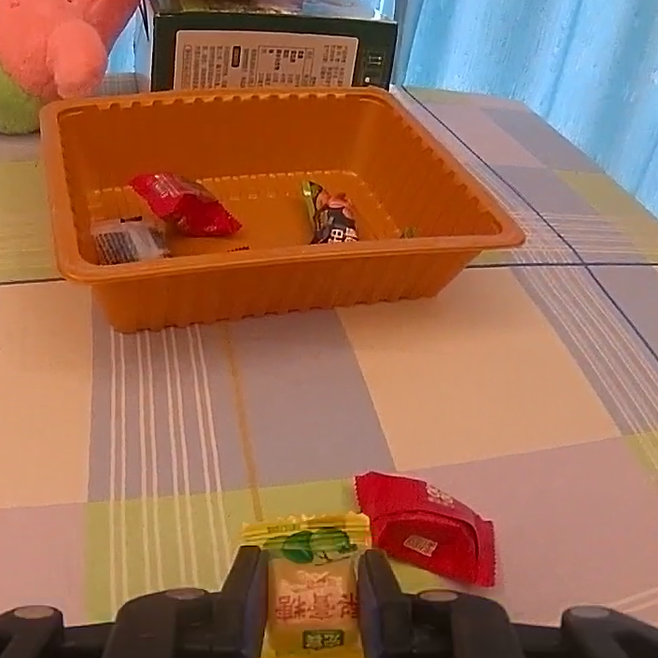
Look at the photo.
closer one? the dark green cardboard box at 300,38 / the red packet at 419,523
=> The red packet
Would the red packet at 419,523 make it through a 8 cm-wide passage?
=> Yes
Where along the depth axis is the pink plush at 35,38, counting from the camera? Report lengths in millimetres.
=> 492 mm
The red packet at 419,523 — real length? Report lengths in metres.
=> 0.065 m
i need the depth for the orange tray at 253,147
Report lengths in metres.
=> 0.500 m
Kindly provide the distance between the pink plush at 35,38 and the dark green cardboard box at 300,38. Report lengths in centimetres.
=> 22.1 cm
